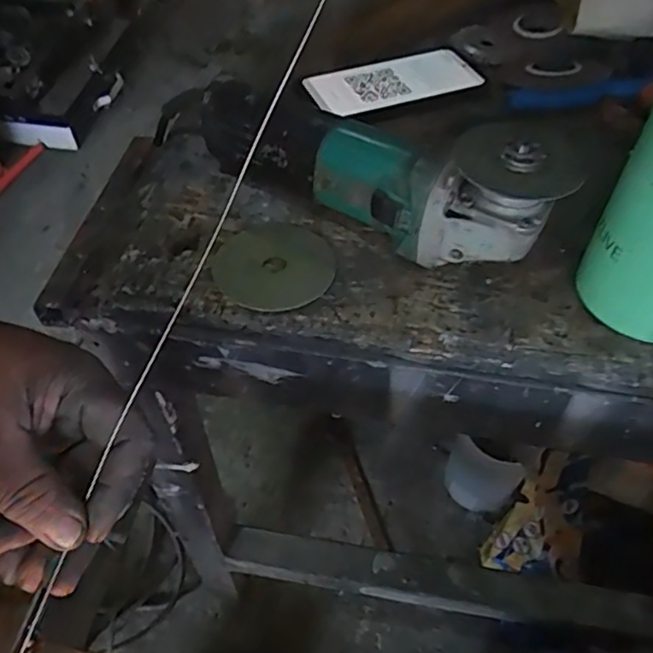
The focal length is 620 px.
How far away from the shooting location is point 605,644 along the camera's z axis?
748 mm

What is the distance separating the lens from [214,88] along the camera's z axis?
45.5 centimetres

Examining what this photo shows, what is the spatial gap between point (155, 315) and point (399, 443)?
2.556ft

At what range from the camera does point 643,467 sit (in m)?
0.892

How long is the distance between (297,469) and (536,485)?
0.401m

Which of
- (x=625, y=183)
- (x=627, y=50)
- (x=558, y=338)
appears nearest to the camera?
(x=625, y=183)

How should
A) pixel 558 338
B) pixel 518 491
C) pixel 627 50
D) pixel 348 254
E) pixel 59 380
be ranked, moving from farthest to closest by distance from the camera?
pixel 518 491 > pixel 627 50 > pixel 348 254 > pixel 558 338 > pixel 59 380

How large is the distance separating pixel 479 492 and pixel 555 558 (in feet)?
0.546

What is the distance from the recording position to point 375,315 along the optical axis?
0.397m

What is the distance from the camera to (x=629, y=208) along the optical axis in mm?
346

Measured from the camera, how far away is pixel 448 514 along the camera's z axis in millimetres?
1061

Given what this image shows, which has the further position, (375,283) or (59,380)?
(375,283)

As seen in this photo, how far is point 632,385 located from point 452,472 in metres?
0.669

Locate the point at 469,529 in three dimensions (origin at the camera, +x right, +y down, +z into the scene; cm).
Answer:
(24.2, 34.3, 104.9)

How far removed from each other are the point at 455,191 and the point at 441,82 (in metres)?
0.201

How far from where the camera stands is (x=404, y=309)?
15.77 inches

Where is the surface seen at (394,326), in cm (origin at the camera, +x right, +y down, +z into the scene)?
(4.3, 0.0, 39.4)

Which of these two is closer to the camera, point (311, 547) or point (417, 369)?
point (417, 369)

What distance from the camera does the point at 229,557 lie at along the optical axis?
31.13 inches

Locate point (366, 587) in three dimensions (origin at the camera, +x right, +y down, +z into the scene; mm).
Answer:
(50, 328, 780)

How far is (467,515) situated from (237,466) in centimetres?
41.1

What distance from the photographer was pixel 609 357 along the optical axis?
0.380 metres

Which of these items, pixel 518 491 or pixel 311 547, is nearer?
pixel 311 547
